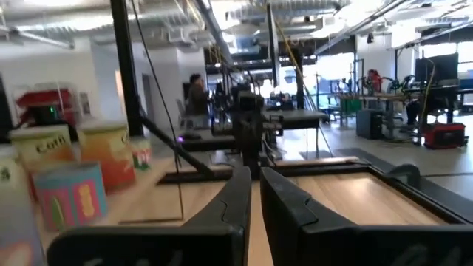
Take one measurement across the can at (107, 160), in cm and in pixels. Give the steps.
True size: about 9.8 cm
Edges: (100, 122), (113, 191)
Size in pixels = sqrt((113 - 100)^2 + (191 - 122)^2) = 70 px
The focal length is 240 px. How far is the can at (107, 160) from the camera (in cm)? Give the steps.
Distance = focal length * true size / size in pixels = 240 * 9.8 / 70 = 33.6 cm
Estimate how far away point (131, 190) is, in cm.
35.6
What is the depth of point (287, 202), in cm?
7.3
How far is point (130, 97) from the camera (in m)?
0.73
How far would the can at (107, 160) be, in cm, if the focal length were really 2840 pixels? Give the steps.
Distance = focal length * true size / size in pixels = 2840 * 9.8 / 70 = 397.6 cm
